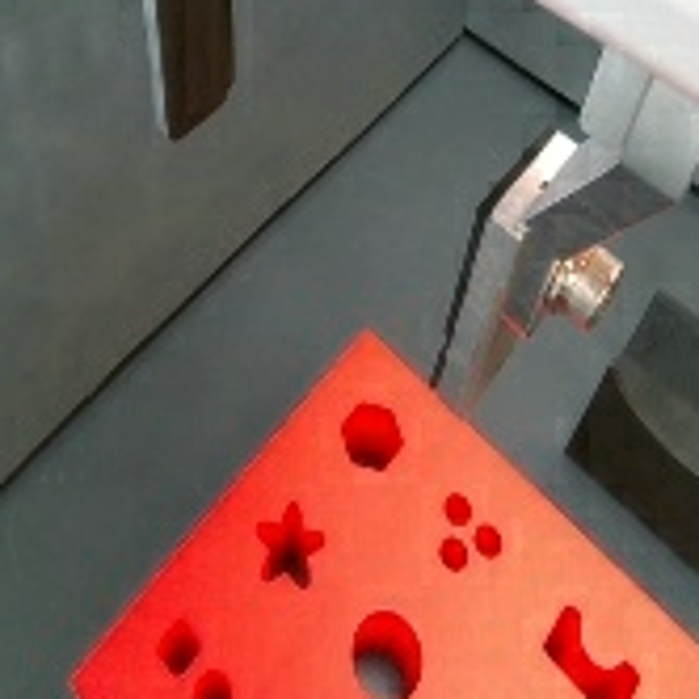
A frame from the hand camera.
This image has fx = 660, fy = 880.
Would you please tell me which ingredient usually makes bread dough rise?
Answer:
Yeast, usually
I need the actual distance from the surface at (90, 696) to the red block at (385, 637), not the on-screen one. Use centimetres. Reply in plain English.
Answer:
Around 15.3 centimeters.
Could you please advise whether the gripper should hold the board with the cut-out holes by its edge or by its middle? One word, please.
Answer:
Edge
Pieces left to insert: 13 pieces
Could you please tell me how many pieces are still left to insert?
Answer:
There are 13 pieces left to insert.
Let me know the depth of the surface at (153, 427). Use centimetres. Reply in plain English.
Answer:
Its depth is about 42.9 centimeters.
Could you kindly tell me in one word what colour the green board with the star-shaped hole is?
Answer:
Red
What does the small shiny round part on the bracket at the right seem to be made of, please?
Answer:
Shiny metal
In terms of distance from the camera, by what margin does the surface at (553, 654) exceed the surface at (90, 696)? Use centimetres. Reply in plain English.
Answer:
Depth difference is 6.7 centimeters.
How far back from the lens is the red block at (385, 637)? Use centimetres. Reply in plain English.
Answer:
Depth: 35.7 centimeters.
